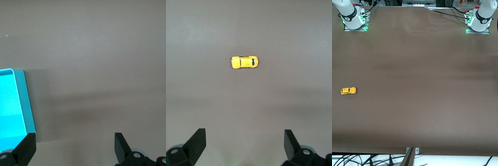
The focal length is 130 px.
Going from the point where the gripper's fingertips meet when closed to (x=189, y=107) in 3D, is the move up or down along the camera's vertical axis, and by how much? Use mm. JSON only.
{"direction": "down", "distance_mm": 48}

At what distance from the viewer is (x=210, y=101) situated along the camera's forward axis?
1.955ft

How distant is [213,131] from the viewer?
0.622 meters

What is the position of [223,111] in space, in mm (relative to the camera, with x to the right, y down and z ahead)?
(-113, 126, 602)

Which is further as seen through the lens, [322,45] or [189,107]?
[189,107]

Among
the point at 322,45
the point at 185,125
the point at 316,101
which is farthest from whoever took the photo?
the point at 185,125

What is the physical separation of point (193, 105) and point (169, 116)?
0.124 meters

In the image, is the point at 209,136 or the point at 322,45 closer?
the point at 322,45

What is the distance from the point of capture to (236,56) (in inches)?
21.21

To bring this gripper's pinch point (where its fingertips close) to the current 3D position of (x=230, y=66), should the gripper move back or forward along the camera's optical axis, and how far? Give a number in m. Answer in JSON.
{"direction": "forward", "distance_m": 0.400}

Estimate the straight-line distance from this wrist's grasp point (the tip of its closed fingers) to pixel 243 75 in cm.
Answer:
41.6

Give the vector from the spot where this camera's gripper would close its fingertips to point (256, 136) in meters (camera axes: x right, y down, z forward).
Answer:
(0.038, 0.188, 0.456)

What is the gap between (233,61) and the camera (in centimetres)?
53.2

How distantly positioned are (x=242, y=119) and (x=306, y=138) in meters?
0.313

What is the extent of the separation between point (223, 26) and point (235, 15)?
2.45 inches

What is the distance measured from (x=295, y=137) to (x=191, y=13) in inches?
27.29

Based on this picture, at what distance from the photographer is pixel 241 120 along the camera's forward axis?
23.91 inches

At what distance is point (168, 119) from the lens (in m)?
0.619

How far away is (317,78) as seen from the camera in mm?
559

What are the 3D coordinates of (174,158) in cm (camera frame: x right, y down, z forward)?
(-5.5, 5.6, 10.0)

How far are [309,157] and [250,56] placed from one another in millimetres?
469

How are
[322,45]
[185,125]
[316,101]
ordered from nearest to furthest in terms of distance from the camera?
[322,45]
[316,101]
[185,125]

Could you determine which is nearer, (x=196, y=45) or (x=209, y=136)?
(x=196, y=45)

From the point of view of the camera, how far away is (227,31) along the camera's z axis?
21.16 inches

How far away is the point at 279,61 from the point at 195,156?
487 mm

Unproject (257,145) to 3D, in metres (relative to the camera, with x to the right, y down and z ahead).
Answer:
(0.042, 0.297, 0.629)

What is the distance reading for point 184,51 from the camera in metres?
0.558
